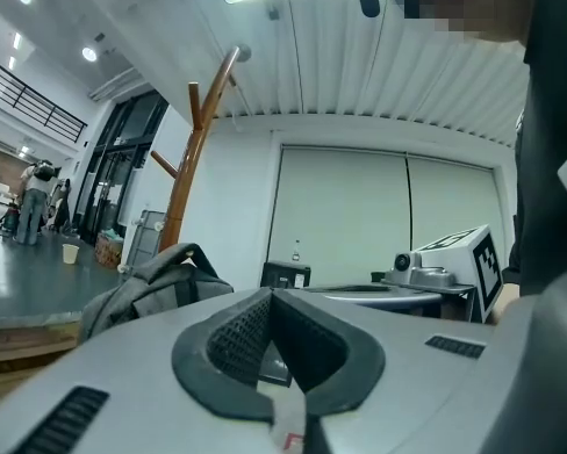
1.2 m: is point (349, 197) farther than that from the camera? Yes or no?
yes
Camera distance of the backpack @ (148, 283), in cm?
That's 16.5 cm.
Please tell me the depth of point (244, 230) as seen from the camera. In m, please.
Roughly 2.030 m from the viewpoint.
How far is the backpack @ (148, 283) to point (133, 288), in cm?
Roughly 1.8 cm.
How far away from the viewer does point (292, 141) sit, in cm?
216.3 cm, roughly.
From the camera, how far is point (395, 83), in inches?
49.9 in or so.
